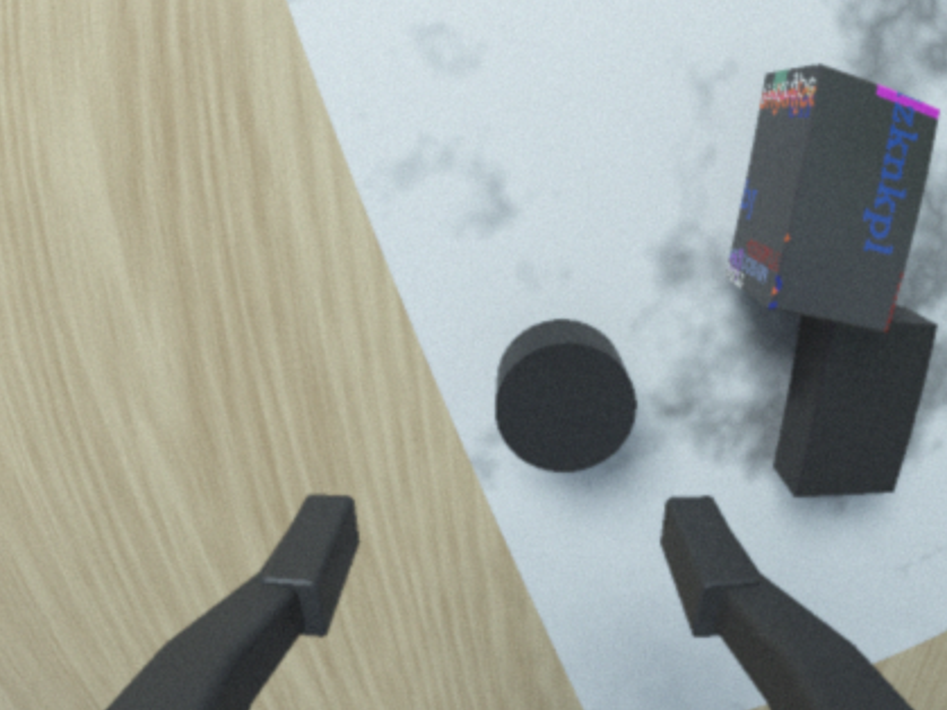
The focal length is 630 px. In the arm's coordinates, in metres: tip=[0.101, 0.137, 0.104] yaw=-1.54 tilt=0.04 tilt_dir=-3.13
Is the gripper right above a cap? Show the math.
Cap: pixel (563, 396)
Going straight down, the gripper lands at: (510, 401)
Offset right in the picture ≈ 0.015 m
Offset up in the picture ≈ 0.001 m
Picture right, in the arm's axes = (cos(yaw), sin(yaw)) = (cos(-1.54), sin(-1.54)) = (0.031, -1.000)
Picture up, in the arm's axes = (-sin(yaw), cos(yaw)) = (1.000, 0.031)
Move = offset right × picture right + offset up × picture up = 0.015 × (0.031, -1.000) + 0.001 × (1.000, 0.031) = (0.001, -0.015) m
New position = tip + move = (0.101, 0.137) + (0.001, -0.015) = (0.102, 0.122) m
Length of the move = √(0.001² + (-0.015)²) = 0.015 m
Lined up (within 0.02 m)? 0.015 < 0.02, so yes
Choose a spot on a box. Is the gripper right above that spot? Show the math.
Box: pixel (832, 195)
Going straight down, the gripper lands at: (510, 401)
Offset right in the picture ≈ 0.081 m
Offset up in the picture ≈ 0.064 m
Picture right, in the arm's axes = (cos(yaw), sin(yaw)) = (cos(-1.54), sin(-1.54)) = (0.031, -1.000)
Picture up, in the arm's axes = (-sin(yaw), cos(yaw)) = (1.000, 0.031)
Move = offset right × picture right + offset up × picture up = 0.081 × (0.031, -1.000) + 0.064 × (1.000, 0.031) = (0.067, -0.079) m
New position = tip + move = (0.101, 0.137) + (0.067, -0.079) = (0.168, 0.058) m
Length of the move = √(0.067² + (-0.079)²) = 0.104 m
Lined up (within 0.02 m)? 0.104 ≥ 0.02, so no
